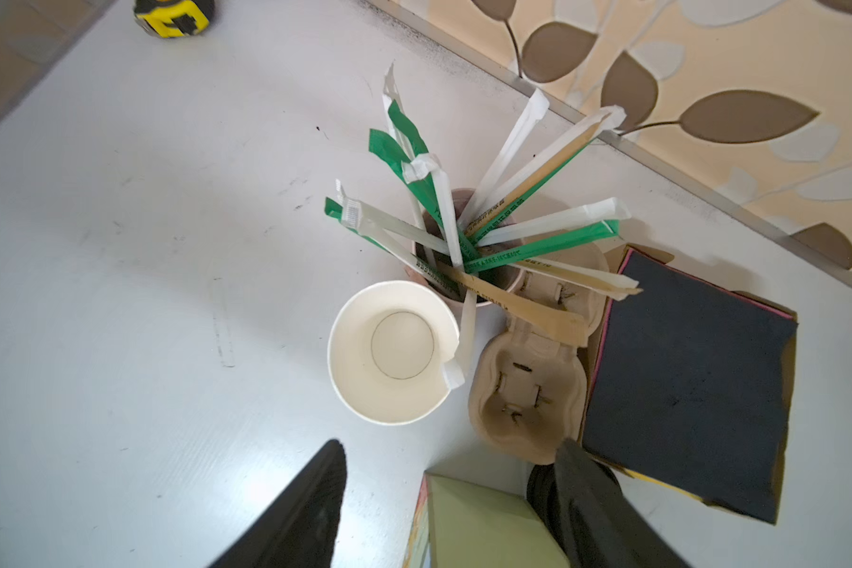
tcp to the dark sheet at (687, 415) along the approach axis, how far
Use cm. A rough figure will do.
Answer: 17
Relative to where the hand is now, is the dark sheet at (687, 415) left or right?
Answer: right
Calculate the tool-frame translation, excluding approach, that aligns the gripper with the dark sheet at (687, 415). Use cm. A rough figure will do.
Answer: right by 24; down by 17
